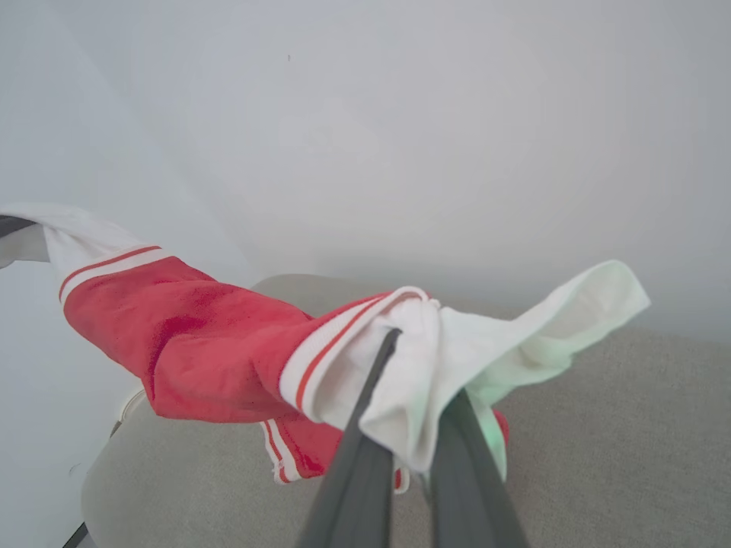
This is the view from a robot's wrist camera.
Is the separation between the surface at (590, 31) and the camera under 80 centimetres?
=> yep
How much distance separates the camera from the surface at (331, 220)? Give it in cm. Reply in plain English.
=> The camera is separated from the surface at (331, 220) by 80.5 centimetres.
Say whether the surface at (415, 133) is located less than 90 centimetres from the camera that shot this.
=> yep
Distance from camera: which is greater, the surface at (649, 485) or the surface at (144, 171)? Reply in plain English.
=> Comparing the surface at (649, 485) with the surface at (144, 171), the object at greater depth is the surface at (144, 171).
